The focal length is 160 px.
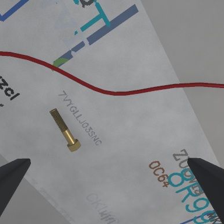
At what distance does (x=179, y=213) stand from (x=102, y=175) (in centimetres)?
12.1

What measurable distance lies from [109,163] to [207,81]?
0.448 feet

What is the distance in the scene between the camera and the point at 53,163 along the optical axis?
0.19 m

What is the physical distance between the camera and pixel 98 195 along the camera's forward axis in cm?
20.9

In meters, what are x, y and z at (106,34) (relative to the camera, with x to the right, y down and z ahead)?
(-0.005, -0.069, 0.144)

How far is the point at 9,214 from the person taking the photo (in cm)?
21.9

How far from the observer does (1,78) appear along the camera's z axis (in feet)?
0.51

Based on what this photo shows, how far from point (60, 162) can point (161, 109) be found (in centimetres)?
13.0

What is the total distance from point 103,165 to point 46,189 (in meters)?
0.08

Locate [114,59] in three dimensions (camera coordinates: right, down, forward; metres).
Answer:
(0.002, -0.049, 0.152)

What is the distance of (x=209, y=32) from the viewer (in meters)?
0.14

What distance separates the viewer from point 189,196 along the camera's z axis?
0.21m

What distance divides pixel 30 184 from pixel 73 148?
8.6 centimetres

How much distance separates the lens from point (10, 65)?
0.15 m

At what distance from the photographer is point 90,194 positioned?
0.21 m

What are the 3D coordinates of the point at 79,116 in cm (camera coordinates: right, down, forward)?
(-3.4, 0.5, 17.1)

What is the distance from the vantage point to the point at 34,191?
0.675ft

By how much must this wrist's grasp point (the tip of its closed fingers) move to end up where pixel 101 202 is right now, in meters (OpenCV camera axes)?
(-0.013, 0.094, 0.129)
